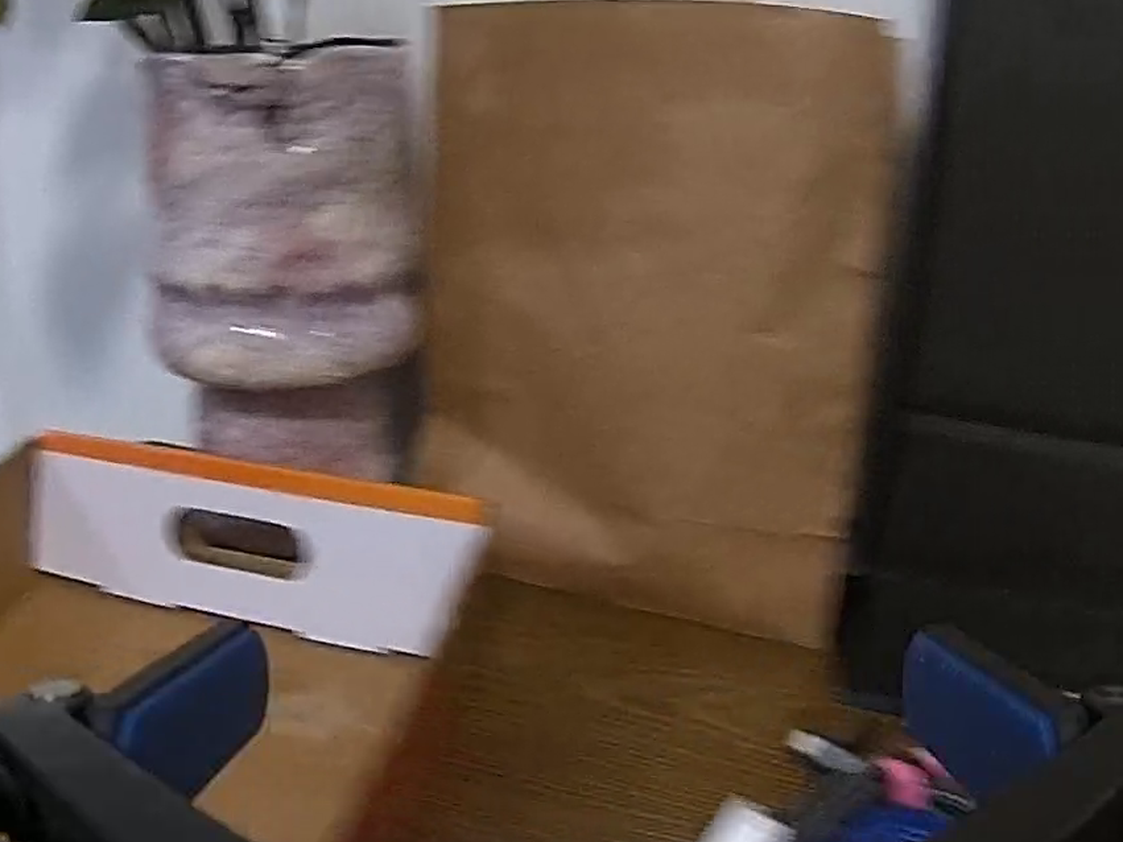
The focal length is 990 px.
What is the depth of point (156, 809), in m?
0.067
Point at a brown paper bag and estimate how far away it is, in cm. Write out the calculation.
Pixel: (656, 182)
Endpoints: (620, 601), (671, 0)
Apparent size = sqrt((671 - 620)^2 + (601 - 0)^2) = 603 px
True size ≈ 26.5 cm
Depth = focal length * true size / apparent size = 990 * 26.5 / 603 = 43.5 cm
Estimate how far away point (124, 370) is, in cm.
61.6
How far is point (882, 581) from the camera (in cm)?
36.5
